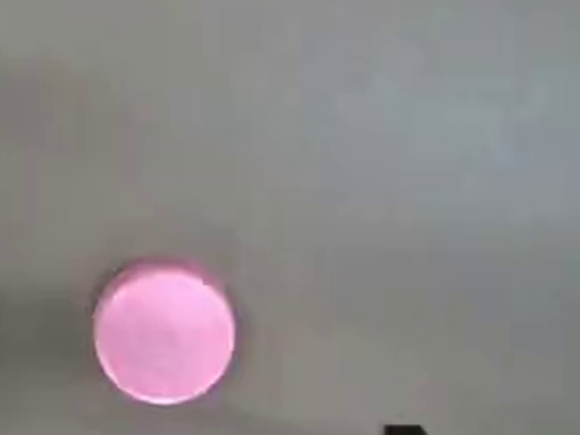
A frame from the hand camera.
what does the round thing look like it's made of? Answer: probably plastic
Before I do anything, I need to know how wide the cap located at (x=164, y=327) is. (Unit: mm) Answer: 41
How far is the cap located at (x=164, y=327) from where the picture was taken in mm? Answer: 229
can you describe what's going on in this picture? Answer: a pink, round, disc-like object sits on a plain grey surface, toward the lower left. a small bit of something black pokes in at the bottom edge, and the rest of the surface is empty. the image is a bit blurry.
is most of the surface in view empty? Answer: yes, mostly bare
